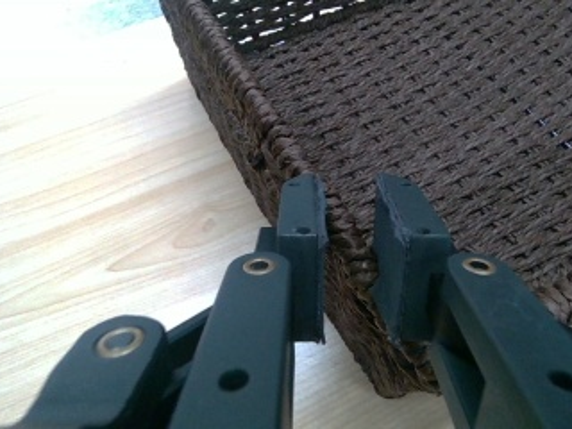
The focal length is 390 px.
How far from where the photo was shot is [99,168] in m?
0.270

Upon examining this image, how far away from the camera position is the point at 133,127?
28.2cm

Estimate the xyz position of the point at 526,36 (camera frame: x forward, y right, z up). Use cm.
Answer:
(27.7, 18.2, 13.5)

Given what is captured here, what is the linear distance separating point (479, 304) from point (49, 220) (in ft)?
0.866

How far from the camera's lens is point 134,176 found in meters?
0.264

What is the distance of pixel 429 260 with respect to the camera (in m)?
0.082

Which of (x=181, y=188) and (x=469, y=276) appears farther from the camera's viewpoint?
(x=181, y=188)

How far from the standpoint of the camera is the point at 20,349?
0.728ft

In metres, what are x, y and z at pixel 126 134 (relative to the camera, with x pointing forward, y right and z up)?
(0.280, -0.110, 0.055)

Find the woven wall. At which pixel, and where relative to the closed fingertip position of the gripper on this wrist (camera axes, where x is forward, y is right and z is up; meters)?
(496, 115), offset (0.129, 0.116, 0.067)

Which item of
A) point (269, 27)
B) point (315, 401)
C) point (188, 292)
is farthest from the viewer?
point (269, 27)

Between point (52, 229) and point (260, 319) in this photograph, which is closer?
point (260, 319)

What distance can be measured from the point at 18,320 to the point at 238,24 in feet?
0.750

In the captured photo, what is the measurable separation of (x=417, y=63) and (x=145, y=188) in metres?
0.207

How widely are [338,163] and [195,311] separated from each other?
0.118 metres

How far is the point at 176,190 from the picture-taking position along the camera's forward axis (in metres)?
0.256

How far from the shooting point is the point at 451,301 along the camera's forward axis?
72mm

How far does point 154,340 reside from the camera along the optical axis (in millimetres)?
62
